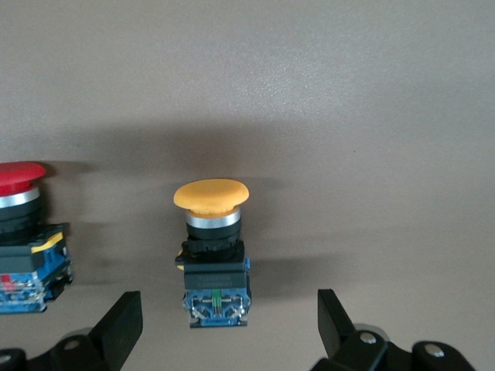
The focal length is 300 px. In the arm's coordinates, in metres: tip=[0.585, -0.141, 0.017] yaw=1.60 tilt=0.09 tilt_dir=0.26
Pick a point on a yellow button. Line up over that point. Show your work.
Yellow button: at (209, 196)
Going straight down, the gripper lands at: (229, 295)
Gap right in the image ≈ -0.008 m
Gap up in the image ≈ 0.055 m
Image right, in the arm's axes = (cos(yaw), sin(yaw)) = (cos(1.60), sin(1.60)) = (-0.029, 1.000)
Image up, in the arm's axes = (-sin(yaw), cos(yaw)) = (-1.000, -0.029)
Move = gap right × image right + gap up × image up = -0.008 × (-0.029, 1.000) + 0.055 × (-1.000, -0.029) = (-0.055, -0.010) m
New position = tip + move = (0.585, -0.141) + (-0.055, -0.010) = (0.530, -0.151) m
Length of the move = √((-0.055)² + (-0.010)²) = 0.056 m
Lined up already (within 0.02 m)? 0.056 ≥ 0.02, so no
